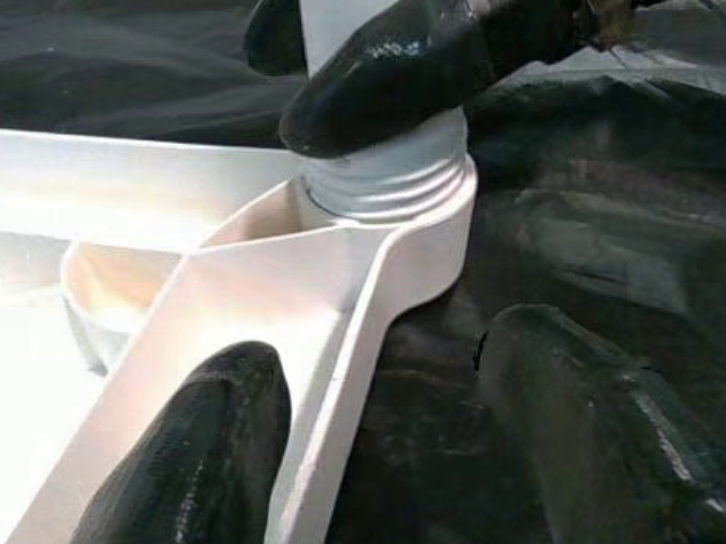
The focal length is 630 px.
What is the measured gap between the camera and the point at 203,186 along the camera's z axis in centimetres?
19.7

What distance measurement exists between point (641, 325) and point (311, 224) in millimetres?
93

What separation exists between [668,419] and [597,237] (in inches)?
5.31

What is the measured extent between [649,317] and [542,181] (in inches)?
2.53

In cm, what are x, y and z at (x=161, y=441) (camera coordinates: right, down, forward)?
(-2.2, 1.9, 6.7)

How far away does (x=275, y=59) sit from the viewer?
0.675 feet

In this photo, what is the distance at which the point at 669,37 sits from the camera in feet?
0.892

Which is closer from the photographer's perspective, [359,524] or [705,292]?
[359,524]

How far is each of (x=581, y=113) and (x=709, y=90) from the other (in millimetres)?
51

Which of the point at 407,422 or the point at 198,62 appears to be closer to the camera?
the point at 407,422

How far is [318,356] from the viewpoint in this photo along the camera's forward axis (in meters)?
0.161

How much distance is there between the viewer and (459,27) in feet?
0.448

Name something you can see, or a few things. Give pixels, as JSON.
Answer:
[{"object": "ridged white ring", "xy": [391, 178]}]

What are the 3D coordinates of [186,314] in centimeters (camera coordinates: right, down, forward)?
(-4.6, 1.1, 15.9)

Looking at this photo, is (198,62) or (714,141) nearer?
(714,141)

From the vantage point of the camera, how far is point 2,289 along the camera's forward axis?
0.188 metres

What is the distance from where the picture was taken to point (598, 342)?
0.083 meters

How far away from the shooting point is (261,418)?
8.2 centimetres
